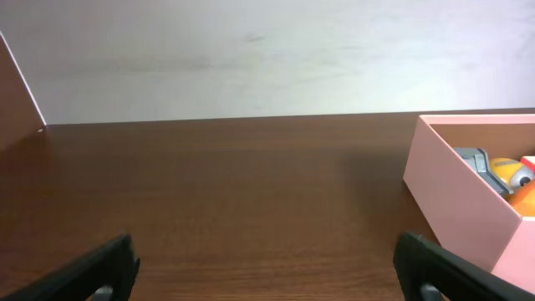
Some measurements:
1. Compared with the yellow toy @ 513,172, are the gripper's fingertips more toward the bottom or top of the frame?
bottom
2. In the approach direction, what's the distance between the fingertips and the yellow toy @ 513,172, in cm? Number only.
20.2
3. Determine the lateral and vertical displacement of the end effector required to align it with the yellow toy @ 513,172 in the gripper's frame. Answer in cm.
28.7 right / 8.9 down
